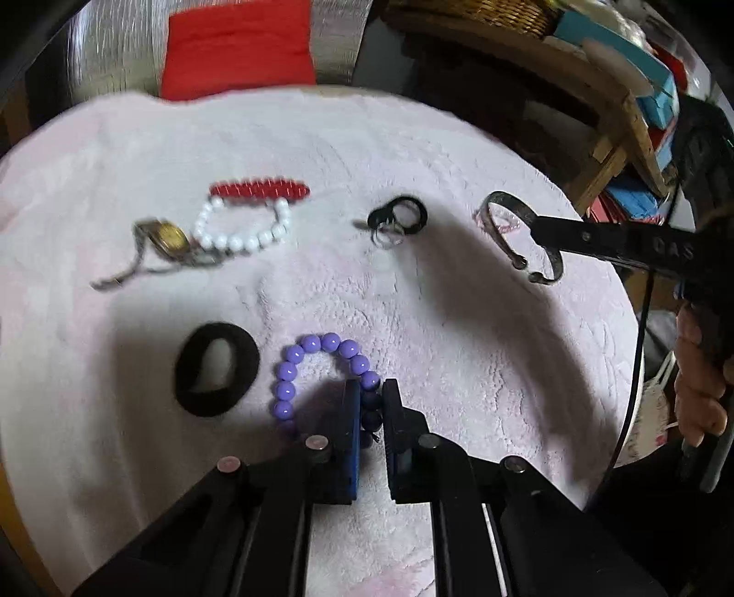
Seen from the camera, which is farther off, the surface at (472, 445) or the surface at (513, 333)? The surface at (513, 333)
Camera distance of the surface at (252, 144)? 23.4 centimetres
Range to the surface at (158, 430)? 9.8 centimetres
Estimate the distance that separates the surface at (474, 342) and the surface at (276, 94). 48.8 centimetres
